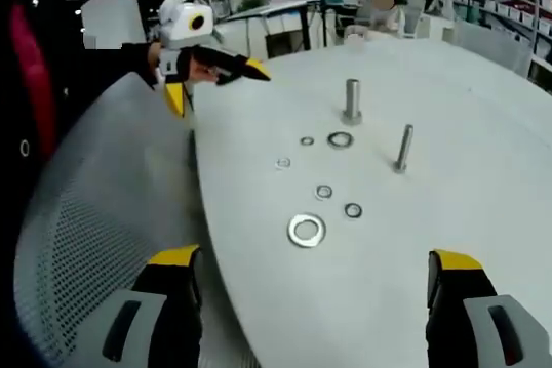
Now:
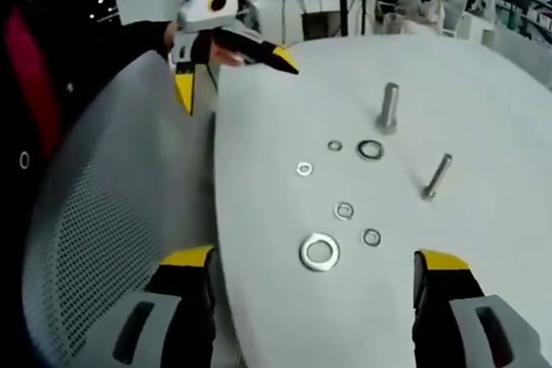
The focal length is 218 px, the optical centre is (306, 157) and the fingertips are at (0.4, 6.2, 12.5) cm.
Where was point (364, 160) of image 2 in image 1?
[335, 149]
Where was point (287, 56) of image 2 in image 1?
[259, 66]
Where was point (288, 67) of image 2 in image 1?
[261, 75]
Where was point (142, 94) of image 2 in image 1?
[126, 113]
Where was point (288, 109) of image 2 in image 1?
[262, 114]
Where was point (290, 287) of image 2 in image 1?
[282, 266]
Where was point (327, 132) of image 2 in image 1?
[299, 130]
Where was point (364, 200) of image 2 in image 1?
[341, 180]
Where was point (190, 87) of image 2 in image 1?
[180, 93]
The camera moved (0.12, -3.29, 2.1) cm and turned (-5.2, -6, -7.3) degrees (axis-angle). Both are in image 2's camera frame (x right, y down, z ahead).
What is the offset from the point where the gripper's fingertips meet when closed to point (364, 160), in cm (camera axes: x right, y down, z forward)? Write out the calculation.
Same point in image 1: (335, 149)
Lens distortion: small
With the camera's turn undone = (335, 149) rotated by (5.2, 6, 7.3) degrees = (361, 134)
Parallax in y = 134 - 160 = -26 px
Pixels from centre = 134 - 157 = -23 px
Depth = (focal length * move down - pixels from centre * move ahead) / parallax = (218 * (-3.29) - (-23) * 2.1) / (-26) = (-717.22 - (-48.3)) / (-26) = -668.92 / (-26) = 25.7 cm
Right of the camera ~ 7.0 cm
Down from the camera ~ 0.4 cm
Offset = (right, down, depth) - fingertips = (7.0, 0.4, 25.7) - (0.4, 6.2, 12.5) = (6.6, -5.8, 13.2) cm
Between the fingers? no
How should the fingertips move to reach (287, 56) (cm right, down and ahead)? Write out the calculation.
Same point in image 1: (259, 66)
Lens distortion: small
With the camera's turn undone = (259, 66) rotated by (5.2, 6, 7.3) degrees = (294, 39)
Parallax in y = 39 - 56 = -17 px
Pixels from centre = 39 - 157 = -118 px
Depth = (focal length * move down - pixels from centre * move ahead) / parallax = (218 * (-3.29) - (-118) * 2.1) / (-17) = (-717.22 - (-247.8)) / (-17) = -469.42 / (-17) = 27.6 cm
Right of the camera ~ -2.6 cm
Down from the camera ~ -13.8 cm
Offset = (right, down, depth) - fingertips = (-2.6, -13.8, 27.6) - (0.4, 6.2, 12.5) = (-3.0, -20.0, 15.1) cm
Between the fingers? no
